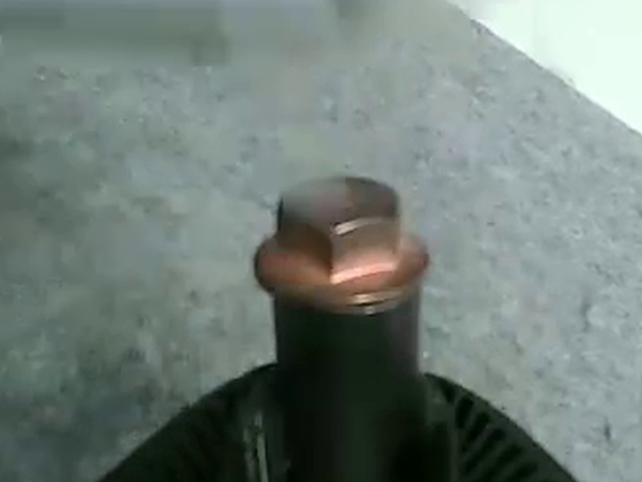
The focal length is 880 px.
Next, the distance between the copper bolt at 342,246 and the spot at pixel 506,375. Measure in cm. Just the number.
Answer: 18.7
Is the spot at pixel 545,160 or is the copper bolt at 342,246 the farther one from the camera?
Answer: spot at pixel 545,160
Estimate the distance from the camera to the black sleeve at 346,375. Measure in cm. Just the number.
Answer: 11.2
distance from camera to the spot at pixel 112,459? Measure in cm. Just the number.
Answer: 21.9
